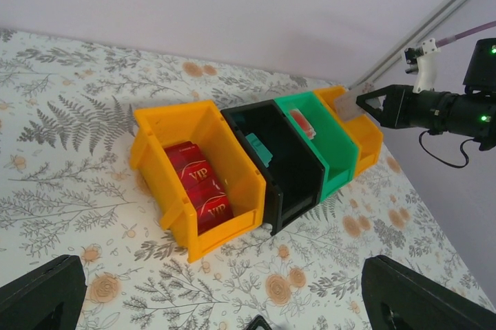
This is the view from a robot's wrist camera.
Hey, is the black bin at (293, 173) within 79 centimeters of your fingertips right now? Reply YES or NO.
YES
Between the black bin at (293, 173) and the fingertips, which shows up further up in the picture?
The black bin at (293, 173) is further up in the picture.
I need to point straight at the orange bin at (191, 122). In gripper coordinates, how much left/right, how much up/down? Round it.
It's 4 centimeters left and 5 centimeters down in the gripper's frame.
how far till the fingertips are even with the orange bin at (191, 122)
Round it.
Roughly 33 centimeters.
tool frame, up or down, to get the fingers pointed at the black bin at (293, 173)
In gripper coordinates, pointing straight at the black bin at (293, 173) requires the gripper to move down.
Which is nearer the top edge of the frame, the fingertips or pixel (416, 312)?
The fingertips are closer to the top edge than pixel (416, 312).
